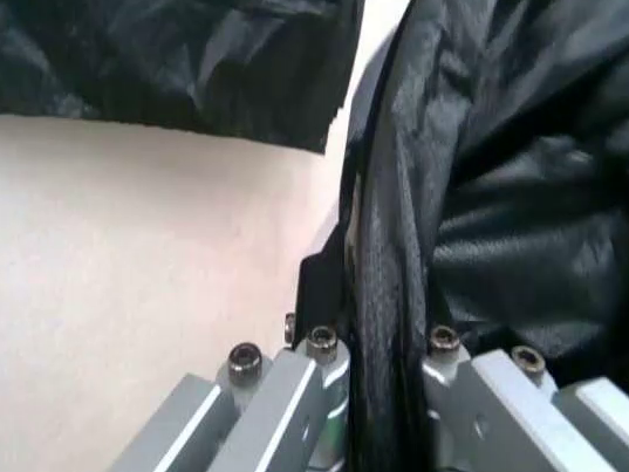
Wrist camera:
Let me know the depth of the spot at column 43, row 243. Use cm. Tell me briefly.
Roughly 31 centimeters from the viewpoint.
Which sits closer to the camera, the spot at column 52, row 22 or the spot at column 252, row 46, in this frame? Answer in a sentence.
The spot at column 52, row 22 is in front.
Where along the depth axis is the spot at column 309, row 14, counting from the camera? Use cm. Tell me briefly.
32 centimeters.
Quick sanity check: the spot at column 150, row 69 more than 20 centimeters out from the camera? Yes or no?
yes
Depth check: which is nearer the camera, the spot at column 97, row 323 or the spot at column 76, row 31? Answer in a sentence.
I'd say the spot at column 76, row 31.
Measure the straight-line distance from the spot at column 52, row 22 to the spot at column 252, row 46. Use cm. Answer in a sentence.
It's about 13 centimeters.
